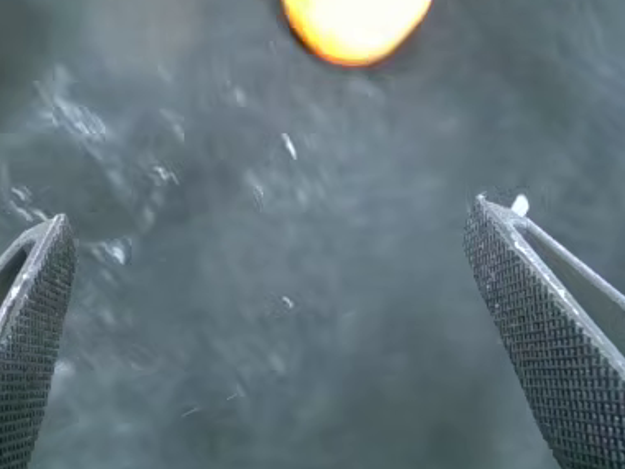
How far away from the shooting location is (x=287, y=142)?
0.917 feet

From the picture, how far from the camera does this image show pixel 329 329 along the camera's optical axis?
25.8 centimetres

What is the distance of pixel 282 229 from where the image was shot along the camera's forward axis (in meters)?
0.263

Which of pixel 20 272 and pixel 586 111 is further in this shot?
pixel 586 111

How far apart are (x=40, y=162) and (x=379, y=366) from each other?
0.185m

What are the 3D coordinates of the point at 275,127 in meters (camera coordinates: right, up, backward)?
(-0.020, 0.056, -0.279)

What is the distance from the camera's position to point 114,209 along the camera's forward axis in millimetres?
230

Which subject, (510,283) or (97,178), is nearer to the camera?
(510,283)

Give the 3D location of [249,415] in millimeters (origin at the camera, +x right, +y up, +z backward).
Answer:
(-28, -79, -229)

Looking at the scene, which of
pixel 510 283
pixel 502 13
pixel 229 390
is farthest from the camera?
pixel 502 13

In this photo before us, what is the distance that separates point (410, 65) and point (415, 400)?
0.194 meters

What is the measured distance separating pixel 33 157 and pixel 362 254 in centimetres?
16.6

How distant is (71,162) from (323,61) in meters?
0.153

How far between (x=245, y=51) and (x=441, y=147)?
4.93 inches

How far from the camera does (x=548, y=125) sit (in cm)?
36.7

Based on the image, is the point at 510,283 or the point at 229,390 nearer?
the point at 510,283

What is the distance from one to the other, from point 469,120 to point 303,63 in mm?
109

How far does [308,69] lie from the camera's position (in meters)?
0.300

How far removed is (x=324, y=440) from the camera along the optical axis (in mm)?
241

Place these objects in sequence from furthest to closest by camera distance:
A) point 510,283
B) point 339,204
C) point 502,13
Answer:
point 502,13 → point 339,204 → point 510,283

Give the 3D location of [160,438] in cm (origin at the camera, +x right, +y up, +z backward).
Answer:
(-6.3, -8.4, -21.0)

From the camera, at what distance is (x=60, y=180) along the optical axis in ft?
0.732

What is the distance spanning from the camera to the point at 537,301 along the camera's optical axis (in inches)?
3.93
